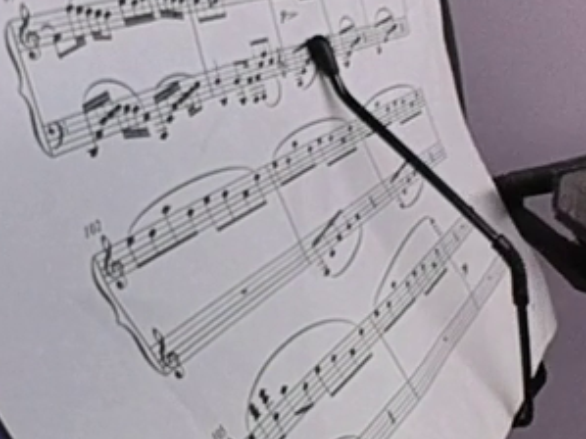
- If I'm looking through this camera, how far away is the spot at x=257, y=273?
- 15.1 centimetres
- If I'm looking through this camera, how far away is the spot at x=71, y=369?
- 11.1 centimetres
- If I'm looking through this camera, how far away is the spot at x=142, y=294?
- 12.5 centimetres
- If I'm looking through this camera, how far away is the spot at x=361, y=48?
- 20.3 centimetres
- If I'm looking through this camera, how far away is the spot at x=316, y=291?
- 16.4 centimetres
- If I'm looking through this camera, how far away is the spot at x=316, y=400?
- 15.3 centimetres
